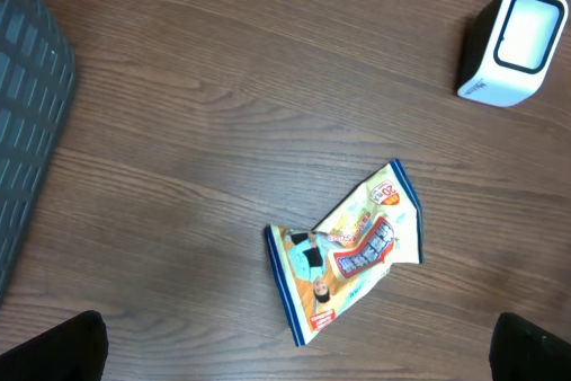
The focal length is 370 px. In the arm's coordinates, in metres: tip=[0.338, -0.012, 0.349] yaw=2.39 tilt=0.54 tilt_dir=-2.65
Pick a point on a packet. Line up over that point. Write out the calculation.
Packet: pixel (332, 259)
Spot straight below the gripper: (234, 246)
Gap right in the image ≈ 0.109 m
Gap up in the image ≈ -0.011 m
Image right, in the arm's axes = (cos(yaw), sin(yaw)) = (cos(2.39), sin(2.39)) = (-0.731, 0.683)
Image up, in the arm's axes = (-sin(yaw), cos(yaw)) = (-0.683, -0.731)
Move = gap right × image right + gap up × image up = 0.109 × (-0.731, 0.683) + (-0.011) × (-0.683, -0.731) = (-0.072, 0.082) m
Target = tip + move = (0.338, -0.012) + (-0.072, 0.082) = (0.266, 0.070) m
Length of the move = √((-0.072)² + 0.082²) = 0.109 m
Already lined up (within 0.02 m)? 0.109 ≥ 0.02, so no
